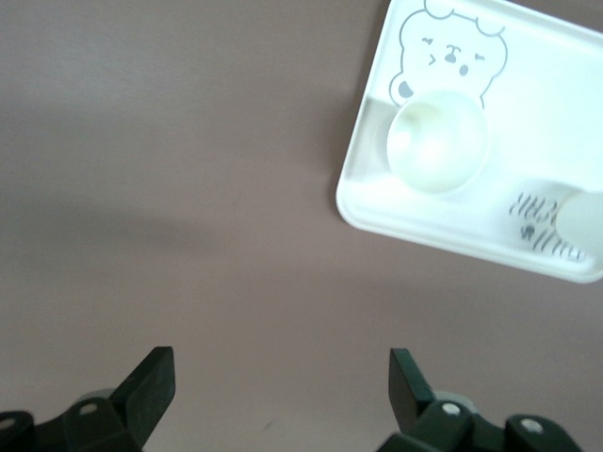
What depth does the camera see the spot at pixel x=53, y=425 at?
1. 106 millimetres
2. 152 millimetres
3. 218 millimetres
1.
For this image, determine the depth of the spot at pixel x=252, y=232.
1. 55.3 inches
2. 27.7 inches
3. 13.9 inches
3.
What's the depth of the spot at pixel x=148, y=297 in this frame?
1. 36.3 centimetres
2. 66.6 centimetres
1.
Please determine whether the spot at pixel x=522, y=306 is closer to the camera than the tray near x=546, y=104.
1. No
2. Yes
1.
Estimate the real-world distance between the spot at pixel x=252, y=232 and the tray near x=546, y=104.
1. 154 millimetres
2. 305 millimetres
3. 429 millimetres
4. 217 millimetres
2.
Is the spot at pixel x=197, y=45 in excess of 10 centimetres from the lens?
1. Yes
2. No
1.
